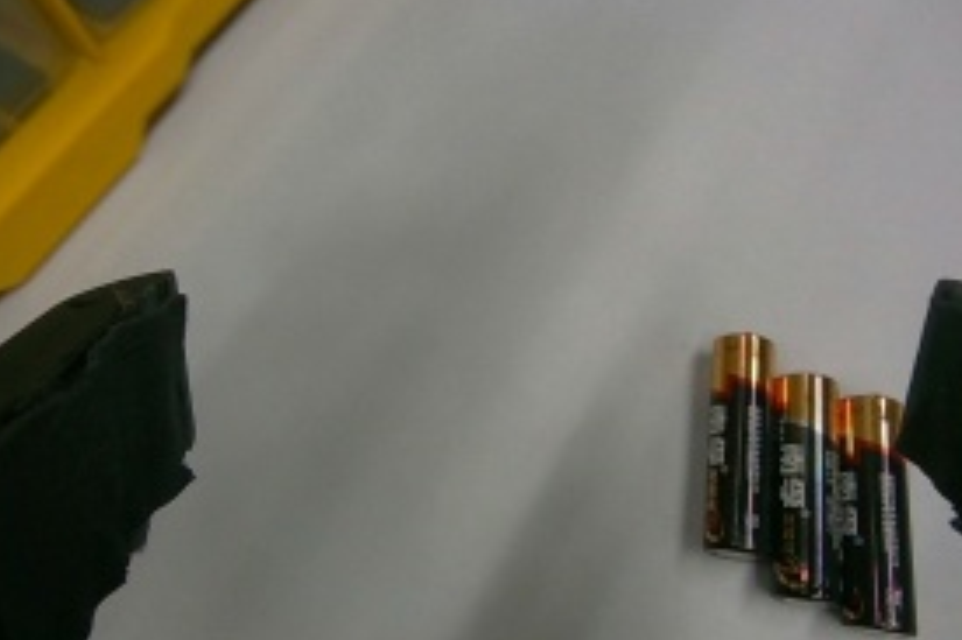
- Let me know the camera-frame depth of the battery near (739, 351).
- 7.0 inches
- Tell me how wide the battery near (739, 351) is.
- 0.5 inches
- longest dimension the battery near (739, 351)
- 1.9 inches
